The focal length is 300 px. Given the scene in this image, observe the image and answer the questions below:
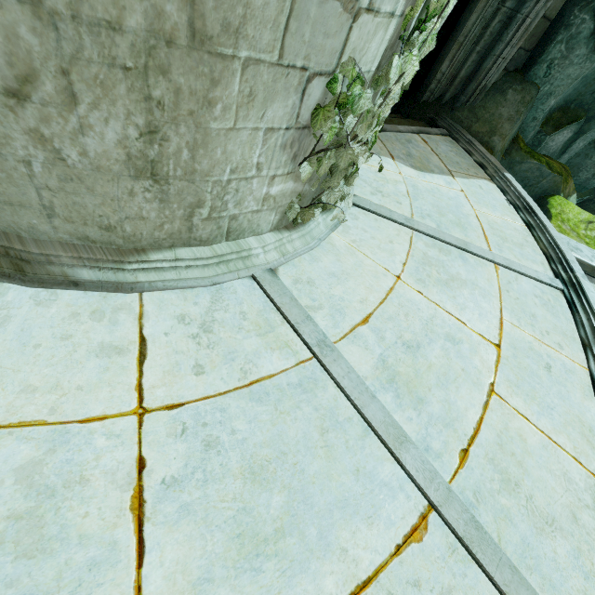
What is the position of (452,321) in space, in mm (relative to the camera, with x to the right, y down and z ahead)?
(1832, 281, 3521)

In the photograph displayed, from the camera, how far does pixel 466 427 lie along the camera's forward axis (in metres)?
2.75

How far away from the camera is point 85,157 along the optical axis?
1808 mm

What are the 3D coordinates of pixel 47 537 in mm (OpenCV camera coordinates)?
(-1304, 1255, 1554)

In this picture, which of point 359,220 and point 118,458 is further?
point 359,220

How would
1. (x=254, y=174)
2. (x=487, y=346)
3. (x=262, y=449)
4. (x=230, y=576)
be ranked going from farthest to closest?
(x=487, y=346) → (x=254, y=174) → (x=262, y=449) → (x=230, y=576)

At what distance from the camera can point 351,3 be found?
68.6 inches

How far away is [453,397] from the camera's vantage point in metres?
2.89

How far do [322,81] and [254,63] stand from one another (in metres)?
0.55

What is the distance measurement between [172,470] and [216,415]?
0.41 m

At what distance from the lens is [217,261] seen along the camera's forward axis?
275 cm

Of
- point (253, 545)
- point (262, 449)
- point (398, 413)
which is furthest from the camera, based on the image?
point (398, 413)

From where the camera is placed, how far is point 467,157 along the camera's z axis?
6.93 metres

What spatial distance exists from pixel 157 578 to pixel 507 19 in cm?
1015

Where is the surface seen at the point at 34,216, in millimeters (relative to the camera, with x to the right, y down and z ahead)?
(-1854, -574, 2100)

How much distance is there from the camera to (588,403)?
11.3ft

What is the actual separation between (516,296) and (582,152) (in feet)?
27.2

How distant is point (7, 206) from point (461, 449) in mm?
3965

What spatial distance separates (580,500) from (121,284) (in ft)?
14.6

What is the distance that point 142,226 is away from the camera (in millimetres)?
2328

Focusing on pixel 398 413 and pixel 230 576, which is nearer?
pixel 230 576

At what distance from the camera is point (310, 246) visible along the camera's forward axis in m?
3.41

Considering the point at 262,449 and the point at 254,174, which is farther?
the point at 254,174
